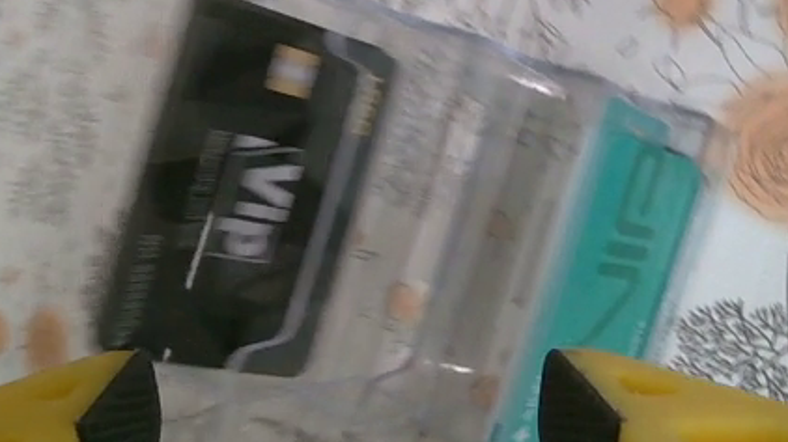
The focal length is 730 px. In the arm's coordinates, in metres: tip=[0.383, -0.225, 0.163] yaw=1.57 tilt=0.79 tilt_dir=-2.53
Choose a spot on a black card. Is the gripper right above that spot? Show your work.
Black card: pixel (243, 211)
Spot straight below the gripper: (548, 313)
Offset right in the image: about -0.059 m
Offset up in the image: about 0.026 m
Image right, in the arm's axes = (cos(yaw), sin(yaw)) = (cos(1.57), sin(1.57)) = (0.001, 1.000)
Image up, in the arm's axes = (-sin(yaw), cos(yaw)) = (-1.000, 0.001)
Move = offset right * image right + offset up * image up = -0.059 * (0.001, 1.000) + 0.026 * (-1.000, 0.001) = (-0.026, -0.059) m
New position = tip + move = (0.383, -0.225) + (-0.026, -0.059) = (0.357, -0.284) m
Length of the move = sqrt((-0.026)^2 + (-0.059)^2) = 0.064 m
Lined up (within 0.02 m)? 0.064 >= 0.02, so no
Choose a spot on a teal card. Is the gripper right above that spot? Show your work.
Teal card: pixel (626, 267)
Spot straight below the gripper: (548, 313)
Offset right in the image: about 0.015 m
Offset up in the image: about 0.011 m
Image right, in the arm's axes = (cos(yaw), sin(yaw)) = (cos(1.57), sin(1.57)) = (0.001, 1.000)
Image up, in the arm's axes = (-sin(yaw), cos(yaw)) = (-1.000, 0.001)
Move = offset right * image right + offset up * image up = 0.015 * (0.001, 1.000) + 0.011 * (-1.000, 0.001) = (-0.011, 0.015) m
New position = tip + move = (0.383, -0.225) + (-0.011, 0.015) = (0.372, -0.210) m
Length of the move = sqrt((-0.011)^2 + 0.015^2) = 0.019 m
Lined up (within 0.02 m)? 0.019 < 0.02, so yes
